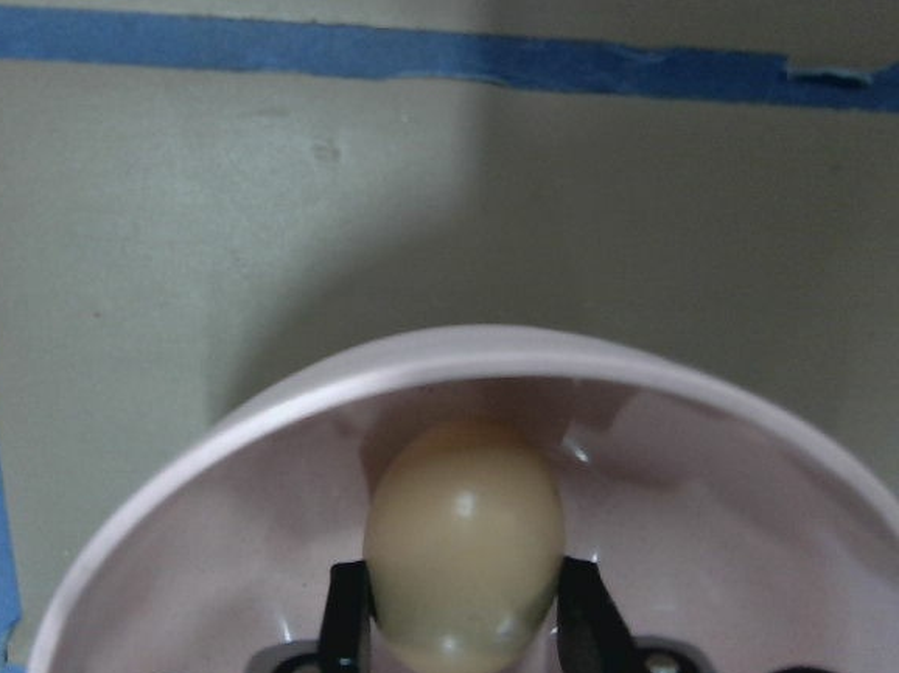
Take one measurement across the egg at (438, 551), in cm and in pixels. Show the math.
Real span ≈ 4.0 cm
Edges: (364, 551), (562, 551)
Span in the image = 562 - 364 = 198 px
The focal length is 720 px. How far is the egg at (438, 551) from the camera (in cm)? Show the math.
Depth = focal length · real span / span in the image = 720 · 4.0 / 198 = 14.5 cm
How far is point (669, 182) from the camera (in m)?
0.154
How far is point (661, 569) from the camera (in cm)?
16.4
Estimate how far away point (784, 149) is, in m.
0.153
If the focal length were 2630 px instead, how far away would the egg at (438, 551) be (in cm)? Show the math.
Depth = focal length · real span / span in the image = 2630 · 4.0 / 198 = 53.1 cm
